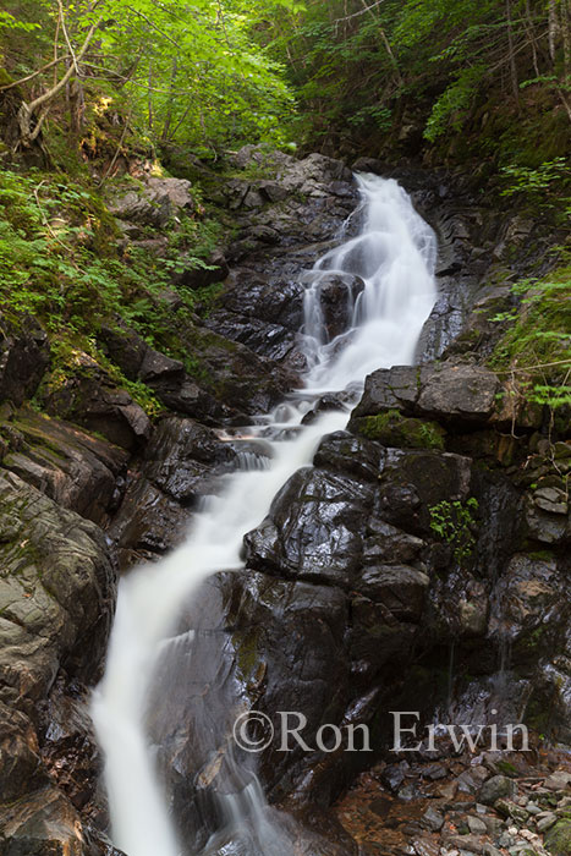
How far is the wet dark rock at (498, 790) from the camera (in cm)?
385.3
